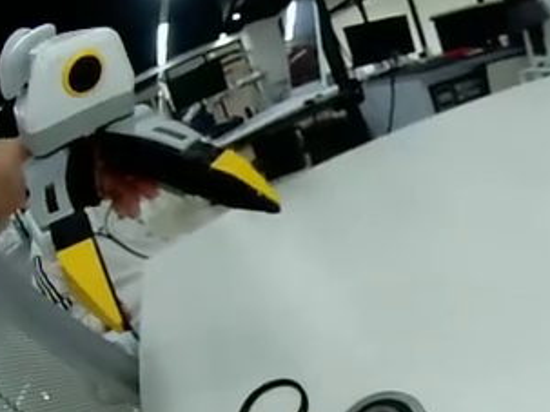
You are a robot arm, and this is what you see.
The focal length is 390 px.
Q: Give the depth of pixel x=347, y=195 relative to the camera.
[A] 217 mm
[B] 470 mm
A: [B] 470 mm
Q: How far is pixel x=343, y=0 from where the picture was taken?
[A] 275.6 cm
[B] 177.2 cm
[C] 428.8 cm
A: [C] 428.8 cm
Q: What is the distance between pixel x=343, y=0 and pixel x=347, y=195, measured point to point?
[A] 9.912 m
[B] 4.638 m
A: [B] 4.638 m
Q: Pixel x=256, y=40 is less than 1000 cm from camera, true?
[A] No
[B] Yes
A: [B] Yes
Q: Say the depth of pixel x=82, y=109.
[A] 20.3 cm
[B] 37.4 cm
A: [A] 20.3 cm
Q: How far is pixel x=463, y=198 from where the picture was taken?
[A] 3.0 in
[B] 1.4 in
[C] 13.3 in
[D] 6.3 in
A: [C] 13.3 in
